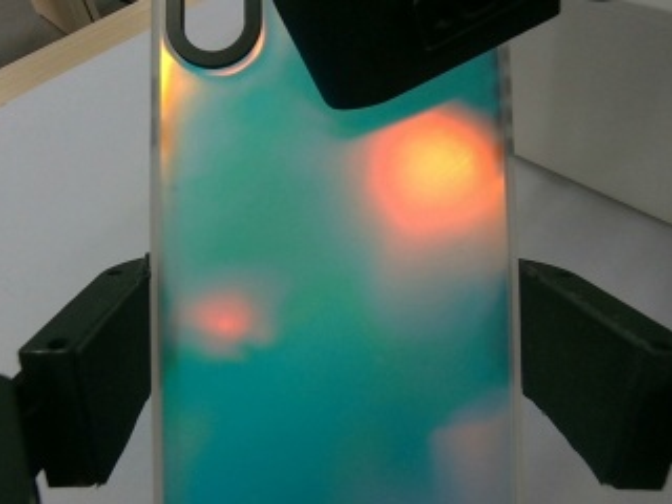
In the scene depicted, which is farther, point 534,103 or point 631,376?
point 534,103

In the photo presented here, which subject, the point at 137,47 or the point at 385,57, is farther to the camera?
the point at 137,47

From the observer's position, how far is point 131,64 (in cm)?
34.2

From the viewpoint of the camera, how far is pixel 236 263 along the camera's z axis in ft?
0.26

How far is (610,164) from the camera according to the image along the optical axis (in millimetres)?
232

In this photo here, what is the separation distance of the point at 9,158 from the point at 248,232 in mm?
289

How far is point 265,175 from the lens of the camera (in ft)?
0.27

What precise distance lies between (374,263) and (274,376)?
0.088ft

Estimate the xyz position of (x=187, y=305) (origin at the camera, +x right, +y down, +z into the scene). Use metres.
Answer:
(-0.026, 0.009, 0.079)

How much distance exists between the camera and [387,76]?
0.07m

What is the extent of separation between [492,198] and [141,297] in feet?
0.22

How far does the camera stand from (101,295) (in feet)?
0.25

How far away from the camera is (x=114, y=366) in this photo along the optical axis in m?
0.07

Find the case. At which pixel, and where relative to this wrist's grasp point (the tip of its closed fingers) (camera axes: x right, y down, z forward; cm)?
[330, 316], offset (0.0, 0.4, -3.3)

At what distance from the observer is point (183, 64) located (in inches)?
3.23

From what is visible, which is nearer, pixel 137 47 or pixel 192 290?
pixel 192 290

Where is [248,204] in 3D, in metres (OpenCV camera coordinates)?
(-0.016, -0.008, 0.081)

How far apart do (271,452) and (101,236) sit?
0.21 metres
